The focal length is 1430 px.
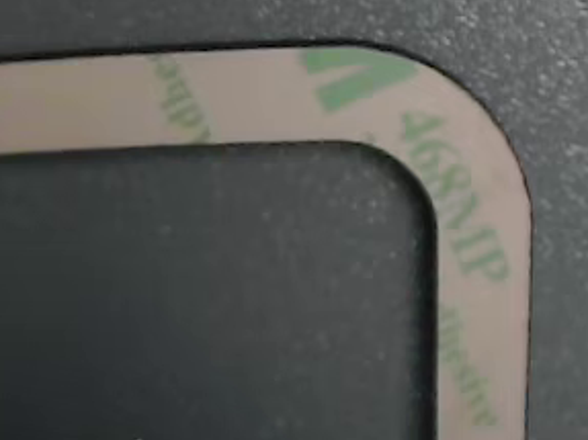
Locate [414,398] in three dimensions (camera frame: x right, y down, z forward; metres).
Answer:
(0.015, 0.022, 0.175)

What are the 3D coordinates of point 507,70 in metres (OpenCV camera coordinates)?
(0.025, -0.018, 0.164)

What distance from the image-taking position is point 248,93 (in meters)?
0.162

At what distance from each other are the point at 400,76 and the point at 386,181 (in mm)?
14

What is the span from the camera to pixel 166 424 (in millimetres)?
178

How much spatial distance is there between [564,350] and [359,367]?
26mm

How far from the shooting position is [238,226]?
0.170 meters

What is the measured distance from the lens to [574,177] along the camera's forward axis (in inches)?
6.57

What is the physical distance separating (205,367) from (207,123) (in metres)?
0.032

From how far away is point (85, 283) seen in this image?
173mm

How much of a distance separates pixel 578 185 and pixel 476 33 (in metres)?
0.022

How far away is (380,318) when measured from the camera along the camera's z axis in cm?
17.3

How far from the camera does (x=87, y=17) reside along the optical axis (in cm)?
16.3

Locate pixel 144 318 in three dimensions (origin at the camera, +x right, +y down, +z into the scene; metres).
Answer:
(-0.018, 0.012, 0.174)

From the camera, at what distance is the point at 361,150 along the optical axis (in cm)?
16.7

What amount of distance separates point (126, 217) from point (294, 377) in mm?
29

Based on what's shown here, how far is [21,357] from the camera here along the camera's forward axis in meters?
0.176

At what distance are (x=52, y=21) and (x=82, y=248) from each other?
29mm
